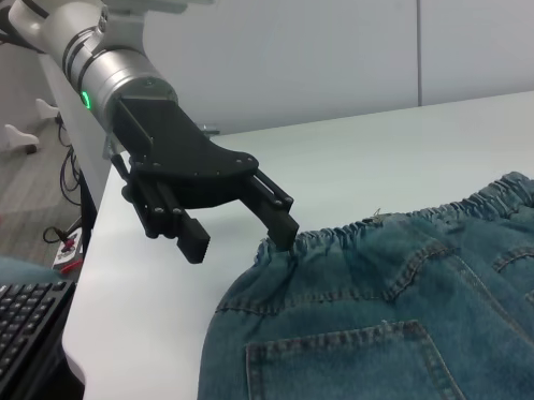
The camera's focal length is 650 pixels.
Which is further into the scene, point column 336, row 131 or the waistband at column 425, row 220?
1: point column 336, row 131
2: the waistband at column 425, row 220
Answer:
1
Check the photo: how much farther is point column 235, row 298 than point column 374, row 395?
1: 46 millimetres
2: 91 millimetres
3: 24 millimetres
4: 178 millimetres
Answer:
2
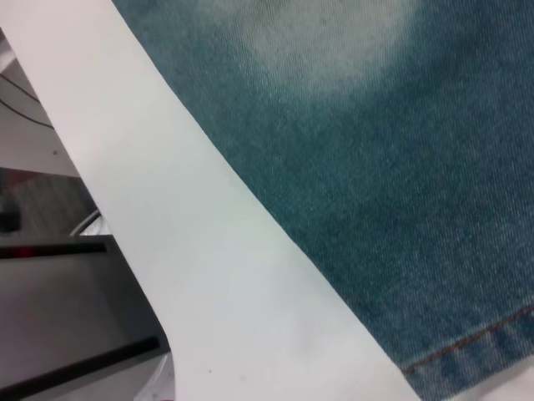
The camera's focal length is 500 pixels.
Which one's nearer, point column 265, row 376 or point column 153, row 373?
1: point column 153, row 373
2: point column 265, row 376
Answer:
2
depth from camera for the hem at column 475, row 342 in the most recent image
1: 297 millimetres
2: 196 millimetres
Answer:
2
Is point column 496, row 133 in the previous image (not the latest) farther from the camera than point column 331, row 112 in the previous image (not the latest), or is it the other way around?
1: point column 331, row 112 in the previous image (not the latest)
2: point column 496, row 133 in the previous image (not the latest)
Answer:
1
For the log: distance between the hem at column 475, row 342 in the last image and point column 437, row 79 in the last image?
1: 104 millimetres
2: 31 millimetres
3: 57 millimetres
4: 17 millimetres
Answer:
1
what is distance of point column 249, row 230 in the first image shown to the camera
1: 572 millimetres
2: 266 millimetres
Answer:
1
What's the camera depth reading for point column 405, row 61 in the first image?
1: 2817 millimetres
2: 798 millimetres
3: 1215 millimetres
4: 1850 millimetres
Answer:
2
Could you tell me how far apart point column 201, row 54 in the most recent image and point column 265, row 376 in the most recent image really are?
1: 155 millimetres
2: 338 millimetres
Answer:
1
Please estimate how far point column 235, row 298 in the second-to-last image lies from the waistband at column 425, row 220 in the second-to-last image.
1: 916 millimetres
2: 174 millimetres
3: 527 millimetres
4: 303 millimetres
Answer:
2
